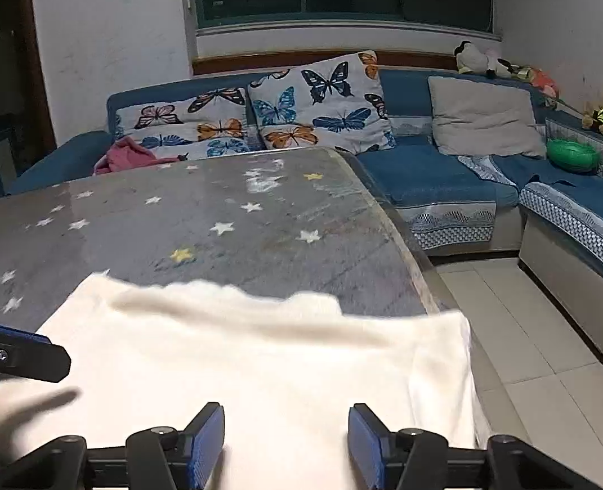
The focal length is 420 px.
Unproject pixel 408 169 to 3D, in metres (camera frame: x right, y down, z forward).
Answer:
(0.428, -0.314, 1.629)

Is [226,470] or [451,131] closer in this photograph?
[226,470]

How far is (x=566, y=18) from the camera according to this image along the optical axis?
1.813 metres

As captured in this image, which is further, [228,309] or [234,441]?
[228,309]

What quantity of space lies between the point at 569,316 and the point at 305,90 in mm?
1450

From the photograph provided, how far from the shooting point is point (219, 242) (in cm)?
37.6

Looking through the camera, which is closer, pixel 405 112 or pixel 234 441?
pixel 234 441

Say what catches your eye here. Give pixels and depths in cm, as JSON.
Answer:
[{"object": "blue corner sofa", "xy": [454, 185], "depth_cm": 147.7}]

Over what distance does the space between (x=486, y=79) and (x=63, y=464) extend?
241.6 centimetres

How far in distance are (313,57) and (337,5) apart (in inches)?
26.60

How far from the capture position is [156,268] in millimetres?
342

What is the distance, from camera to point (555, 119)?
6.230 ft

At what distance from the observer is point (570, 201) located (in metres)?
1.275

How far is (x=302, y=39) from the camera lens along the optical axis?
2.316 meters

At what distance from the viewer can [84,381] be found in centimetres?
19.2

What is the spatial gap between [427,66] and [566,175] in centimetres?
106.3

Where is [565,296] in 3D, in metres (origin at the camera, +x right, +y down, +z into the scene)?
(0.934, 0.145, 1.252)

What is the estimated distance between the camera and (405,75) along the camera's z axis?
1950mm
